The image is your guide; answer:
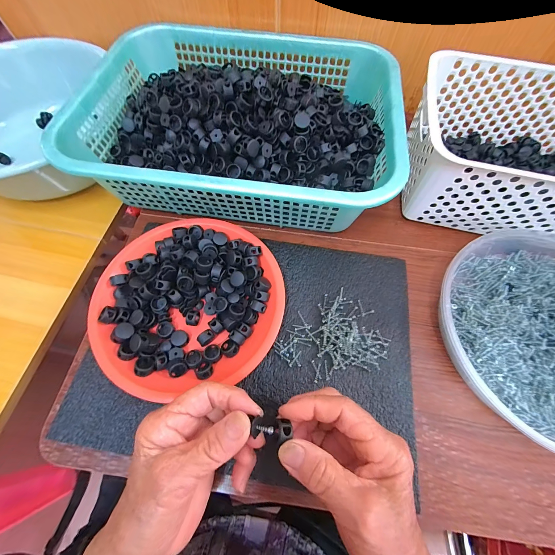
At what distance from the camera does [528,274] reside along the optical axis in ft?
0.953

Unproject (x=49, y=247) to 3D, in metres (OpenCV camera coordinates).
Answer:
(-0.432, -0.057, 0.481)

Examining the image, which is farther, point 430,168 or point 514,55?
point 514,55

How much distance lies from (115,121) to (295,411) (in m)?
0.423

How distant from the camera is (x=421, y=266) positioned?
0.327 m

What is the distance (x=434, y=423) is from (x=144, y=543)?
261 millimetres

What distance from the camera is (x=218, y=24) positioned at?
1.245 ft

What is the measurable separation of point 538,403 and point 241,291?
1.046 ft

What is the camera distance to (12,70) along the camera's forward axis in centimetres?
38.7

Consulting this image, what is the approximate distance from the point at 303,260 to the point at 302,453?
20.4 centimetres

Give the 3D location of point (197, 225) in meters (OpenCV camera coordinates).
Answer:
(-0.096, -0.062, 0.304)

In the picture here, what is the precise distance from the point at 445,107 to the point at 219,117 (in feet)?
1.098

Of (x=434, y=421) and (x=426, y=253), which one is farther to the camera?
(x=426, y=253)

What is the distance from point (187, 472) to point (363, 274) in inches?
10.07

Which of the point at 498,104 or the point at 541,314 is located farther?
the point at 498,104

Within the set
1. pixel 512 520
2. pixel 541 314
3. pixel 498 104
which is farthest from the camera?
pixel 498 104

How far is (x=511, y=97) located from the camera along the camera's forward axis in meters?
0.348

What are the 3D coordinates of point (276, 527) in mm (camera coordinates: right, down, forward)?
(-1, 295, 299)

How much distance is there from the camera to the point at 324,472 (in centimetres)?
16.1

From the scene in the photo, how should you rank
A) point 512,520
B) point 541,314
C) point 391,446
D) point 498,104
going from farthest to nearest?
point 498,104 > point 541,314 > point 512,520 > point 391,446

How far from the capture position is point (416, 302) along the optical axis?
30.7 cm

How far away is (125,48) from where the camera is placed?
35.6 cm

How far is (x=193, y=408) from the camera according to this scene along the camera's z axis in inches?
7.26
